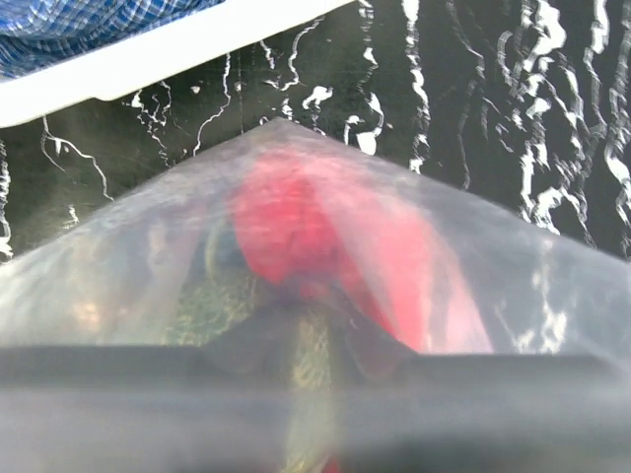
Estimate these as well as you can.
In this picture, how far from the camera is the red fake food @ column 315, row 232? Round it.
7 in
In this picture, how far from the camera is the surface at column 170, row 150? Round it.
10 in
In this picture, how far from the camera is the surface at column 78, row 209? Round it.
9 in
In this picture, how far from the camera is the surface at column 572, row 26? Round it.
13 in
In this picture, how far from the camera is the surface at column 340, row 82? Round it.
11 in
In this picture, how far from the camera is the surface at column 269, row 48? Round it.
10 in
